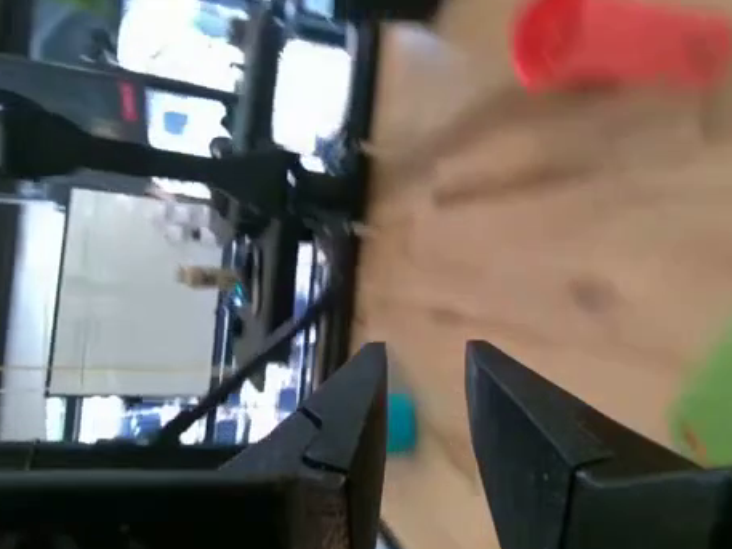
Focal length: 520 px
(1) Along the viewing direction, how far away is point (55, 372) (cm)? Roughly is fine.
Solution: 297
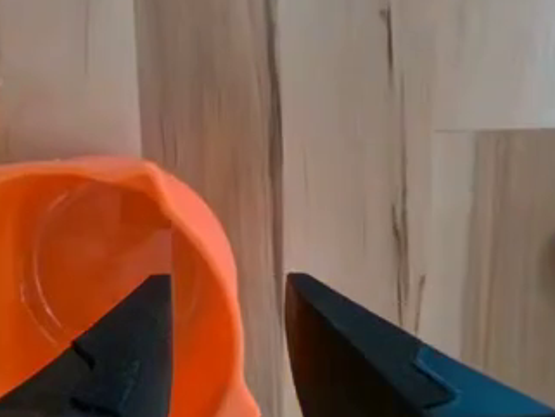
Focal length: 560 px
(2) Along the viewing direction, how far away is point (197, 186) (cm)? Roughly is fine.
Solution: 18
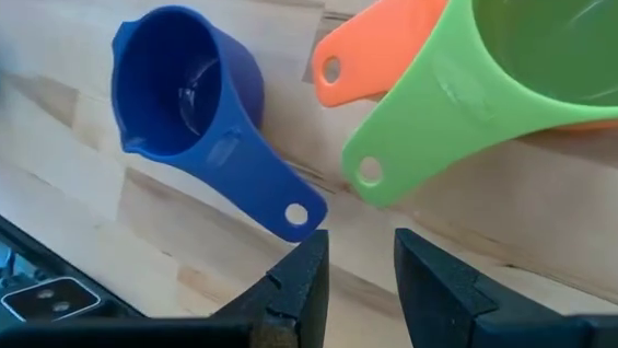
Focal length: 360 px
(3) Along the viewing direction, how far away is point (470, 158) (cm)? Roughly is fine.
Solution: 16
